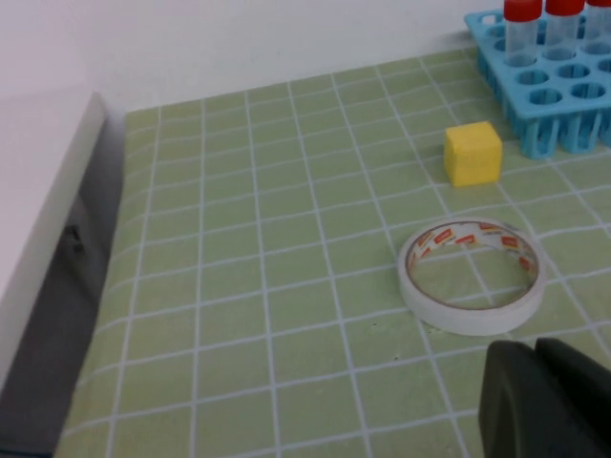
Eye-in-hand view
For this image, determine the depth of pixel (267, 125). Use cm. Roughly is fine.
66 cm
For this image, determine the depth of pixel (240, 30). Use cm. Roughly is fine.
66 cm
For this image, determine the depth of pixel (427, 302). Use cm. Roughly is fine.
39 cm
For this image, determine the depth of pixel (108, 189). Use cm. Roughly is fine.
77 cm
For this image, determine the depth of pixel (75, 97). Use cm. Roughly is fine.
67 cm
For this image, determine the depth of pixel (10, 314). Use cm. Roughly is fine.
42 cm
